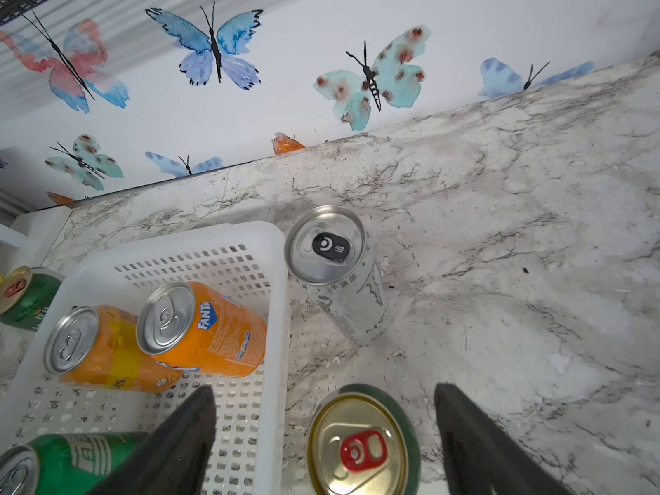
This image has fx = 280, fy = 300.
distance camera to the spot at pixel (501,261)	28.5cm
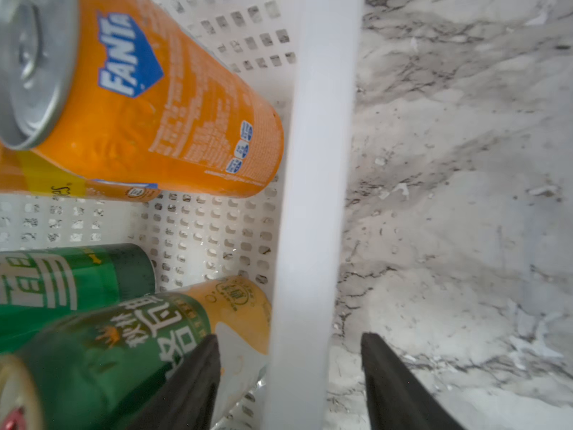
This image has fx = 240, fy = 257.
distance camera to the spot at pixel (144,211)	21.5cm
